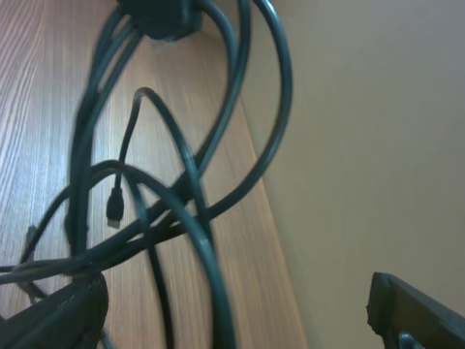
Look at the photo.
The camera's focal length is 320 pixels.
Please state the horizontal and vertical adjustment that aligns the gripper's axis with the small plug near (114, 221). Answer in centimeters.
20 cm to the left, 20 cm down

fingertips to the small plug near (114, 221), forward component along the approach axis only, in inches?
13 in

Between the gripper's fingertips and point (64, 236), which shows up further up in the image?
point (64, 236)

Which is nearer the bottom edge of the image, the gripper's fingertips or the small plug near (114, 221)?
the gripper's fingertips

